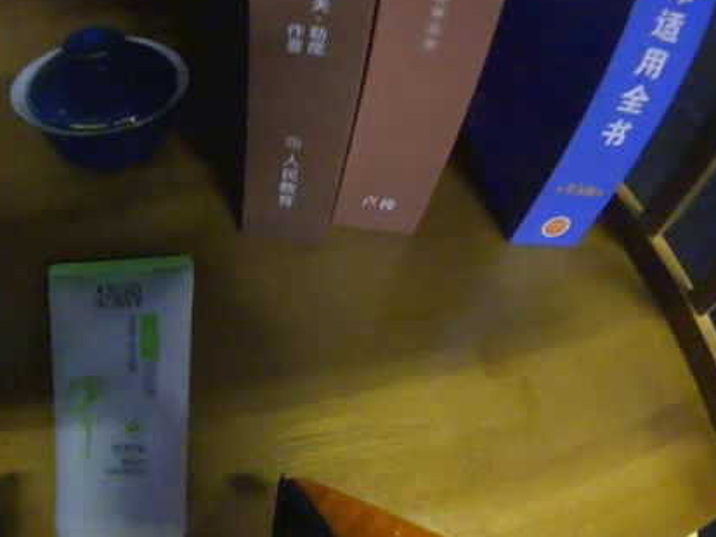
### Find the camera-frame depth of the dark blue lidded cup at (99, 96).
0.195 m

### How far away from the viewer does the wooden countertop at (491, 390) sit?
0.210 m

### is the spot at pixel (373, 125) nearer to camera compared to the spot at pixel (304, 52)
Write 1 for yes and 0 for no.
0

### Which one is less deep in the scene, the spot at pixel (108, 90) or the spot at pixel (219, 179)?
the spot at pixel (108, 90)

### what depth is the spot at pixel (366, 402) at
0.196 m

